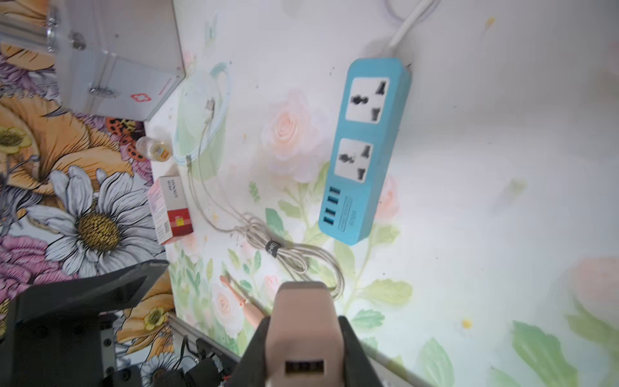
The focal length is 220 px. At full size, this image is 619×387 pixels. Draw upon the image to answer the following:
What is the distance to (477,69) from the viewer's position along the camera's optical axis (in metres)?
0.167

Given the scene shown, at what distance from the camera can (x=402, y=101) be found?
19.2 centimetres

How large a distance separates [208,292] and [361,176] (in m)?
0.454

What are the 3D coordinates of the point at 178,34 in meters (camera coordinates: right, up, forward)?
(-0.256, 0.318, 0.440)

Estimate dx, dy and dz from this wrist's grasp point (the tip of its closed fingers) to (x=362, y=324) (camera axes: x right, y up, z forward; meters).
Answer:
(0.069, -0.085, 0.163)

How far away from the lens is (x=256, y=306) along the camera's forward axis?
38.7 cm

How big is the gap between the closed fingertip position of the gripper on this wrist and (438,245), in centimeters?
16.1

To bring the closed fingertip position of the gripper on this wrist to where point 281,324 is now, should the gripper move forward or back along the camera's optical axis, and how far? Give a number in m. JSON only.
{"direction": "back", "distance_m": 0.019}

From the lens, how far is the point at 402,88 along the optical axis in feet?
0.603

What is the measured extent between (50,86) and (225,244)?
0.582m

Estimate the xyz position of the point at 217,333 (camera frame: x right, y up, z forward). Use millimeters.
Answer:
(-198, -281, 495)

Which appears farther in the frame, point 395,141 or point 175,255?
point 175,255

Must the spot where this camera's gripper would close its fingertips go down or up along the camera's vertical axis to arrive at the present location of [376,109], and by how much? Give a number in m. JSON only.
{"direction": "up", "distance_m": 0.126}

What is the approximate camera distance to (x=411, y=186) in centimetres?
20.7

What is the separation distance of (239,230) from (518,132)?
37.2cm

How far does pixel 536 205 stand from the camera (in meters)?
0.157

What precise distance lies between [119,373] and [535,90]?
0.359 meters

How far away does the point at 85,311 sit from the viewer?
153 mm

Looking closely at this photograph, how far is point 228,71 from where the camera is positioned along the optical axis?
0.360 metres

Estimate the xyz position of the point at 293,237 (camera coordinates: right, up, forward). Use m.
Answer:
(-0.015, -0.047, 0.312)

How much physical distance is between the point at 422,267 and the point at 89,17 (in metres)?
0.565

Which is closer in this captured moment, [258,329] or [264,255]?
[258,329]

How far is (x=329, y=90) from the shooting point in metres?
0.249

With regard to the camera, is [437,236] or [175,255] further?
[175,255]

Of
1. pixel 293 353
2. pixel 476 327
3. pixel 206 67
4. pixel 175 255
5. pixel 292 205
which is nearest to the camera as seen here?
pixel 293 353

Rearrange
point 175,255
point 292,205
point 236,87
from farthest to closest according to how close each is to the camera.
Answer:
1. point 175,255
2. point 236,87
3. point 292,205

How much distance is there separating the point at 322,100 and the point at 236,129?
0.172 m
